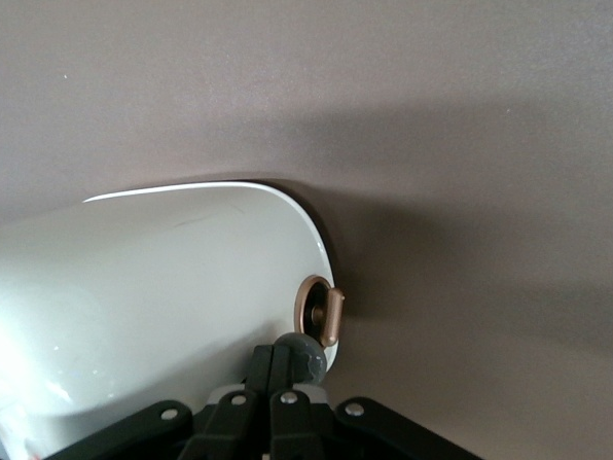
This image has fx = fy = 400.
<question>Based on this photo, what's the distance between pixel x=268, y=372 and the toaster at x=146, y=292 in mm? No need to be exact. Spell it out.</question>
<answer>forty-nine millimetres</answer>
<question>depth from camera for the small grey round button at x=307, y=359
Give it in mm. No need to be exact. Spell it out.</question>
<answer>one hundred fifty-two millimetres</answer>
<question>Tell me the distance from the viewpoint to the copper-coloured knob at x=325, y=315. Give it in mm. No need to be exact. Spell it out.</question>
<answer>two hundred millimetres</answer>
